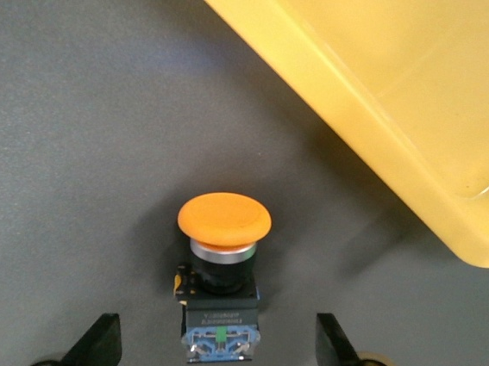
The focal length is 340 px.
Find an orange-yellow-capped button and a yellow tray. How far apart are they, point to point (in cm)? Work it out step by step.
Orange-yellow-capped button: pixel (229, 220), depth ≈ 13.6 cm
Yellow tray: pixel (404, 77), depth ≈ 14.5 cm
Difference across the image ≈ 9.9 cm
Depth difference = 14.5 - 13.6 = 0.9 cm
Total distance = sqrt(difference across the image^2 + depth difference^2) = sqrt(9.9^2 + 0.9^2) = 9.9 cm
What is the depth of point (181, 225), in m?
0.138
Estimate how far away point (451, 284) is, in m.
0.200
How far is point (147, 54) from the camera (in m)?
0.131
